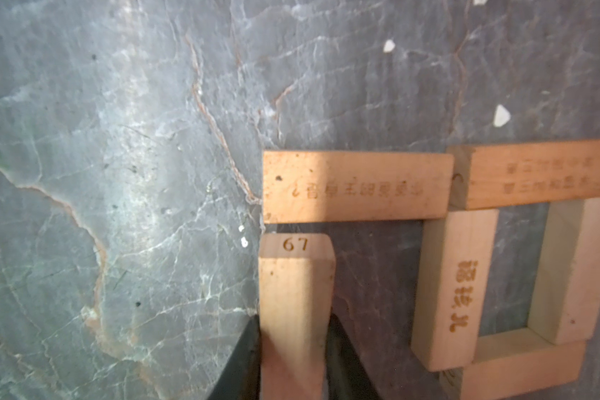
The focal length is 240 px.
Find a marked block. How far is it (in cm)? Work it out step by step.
Position in the image: (508, 174)
Edge pixels: (533, 143), (535, 202)
Apparent size = √((535 - 533)² + (202 - 143)²) = 59 px
Real size ≈ 2.5 cm
Depth = focal length × real size / apparent size = 240 × 2.5 / 59 = 10.2 cm
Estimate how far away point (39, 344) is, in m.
0.098
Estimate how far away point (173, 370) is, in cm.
11.0
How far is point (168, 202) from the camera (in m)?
0.096
